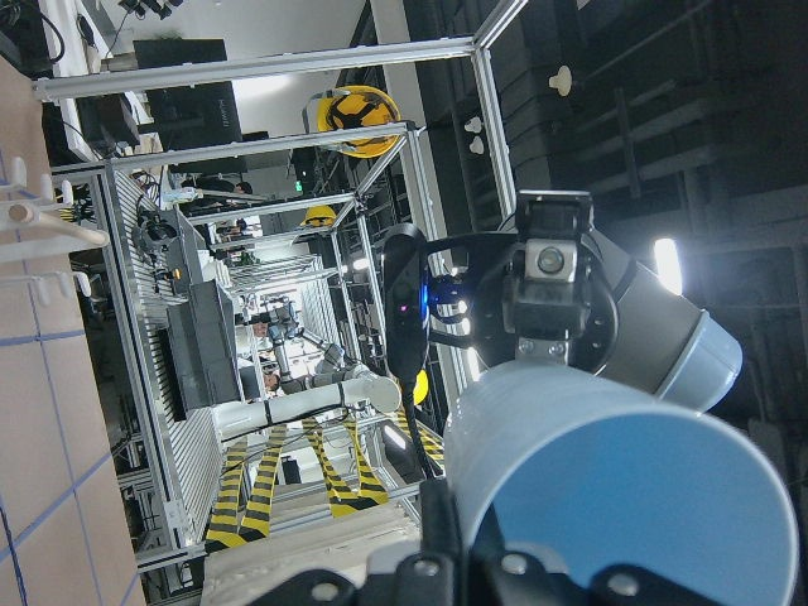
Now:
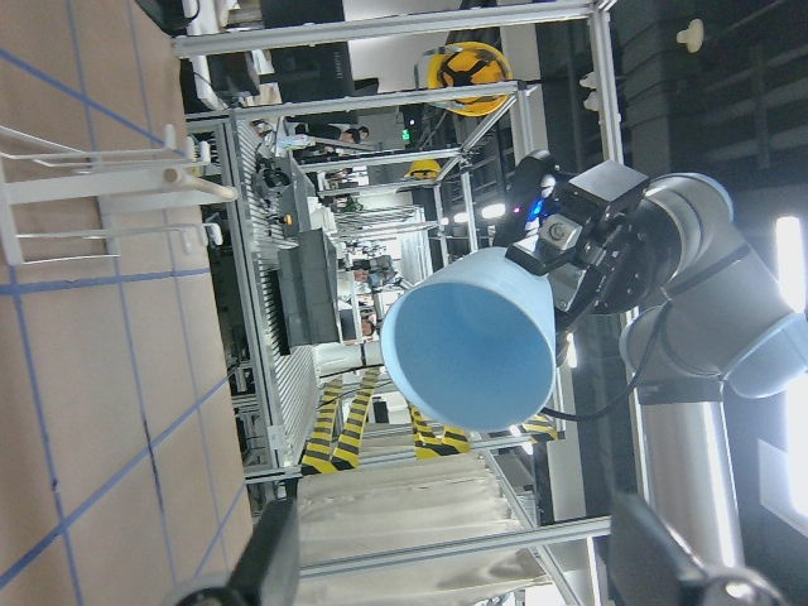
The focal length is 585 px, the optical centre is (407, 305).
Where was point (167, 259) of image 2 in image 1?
[30, 320]
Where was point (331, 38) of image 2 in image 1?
[213, 78]
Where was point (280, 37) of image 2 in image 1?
[157, 77]
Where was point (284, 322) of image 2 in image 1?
[177, 385]
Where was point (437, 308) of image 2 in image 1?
moved
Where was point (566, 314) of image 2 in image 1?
moved
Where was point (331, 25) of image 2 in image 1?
[212, 65]
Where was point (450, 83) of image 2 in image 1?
[340, 126]
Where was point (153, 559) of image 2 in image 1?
out of view
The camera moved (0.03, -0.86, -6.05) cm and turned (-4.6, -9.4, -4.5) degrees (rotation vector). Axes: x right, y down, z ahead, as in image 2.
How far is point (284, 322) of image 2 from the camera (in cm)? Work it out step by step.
In image 1: (177, 385)
Lens distortion: small
Corrected for the turn = (177, 385) rotated by (4.6, 9.4, 4.5) degrees = (280, 321)
Shift in x = 280 - 284 = -4 px, too small to triangulate
Depth by eye ≈ 208.8 cm
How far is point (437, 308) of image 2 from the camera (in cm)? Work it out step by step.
In image 1: it moved, so can't triangulate
Depth by eye ≈ 34.9 cm
